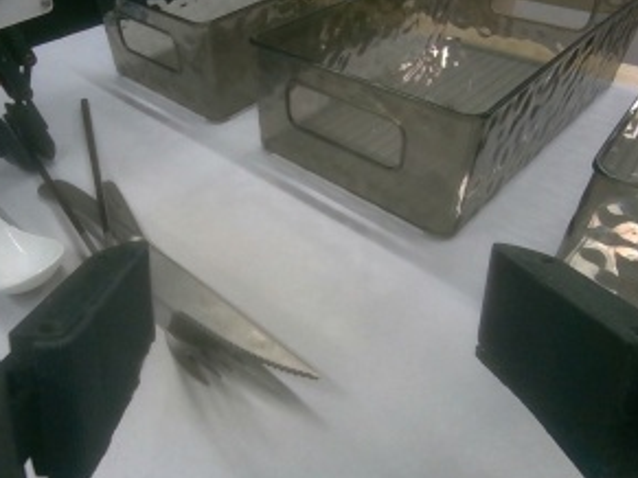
How far apart are point x=426, y=395 and point x=310, y=266 in real space, point to point, in cm? Reply in plain English.
Answer:
I'd say 8.8 centimeters.
What is the true 3D distance from point x=582, y=88 to point x=494, y=419, in cm? Reply in plain English.
Answer:
I get 24.4 centimeters.
Compare the depth of point x=426, y=395 and point x=51, y=413; which is closer to the camera? Reply in plain English.
Answer:
Point x=51, y=413, I think.
Range to point x=209, y=110, in cm? Reply in plain English.
Answer:
It's about 35.8 centimeters away.
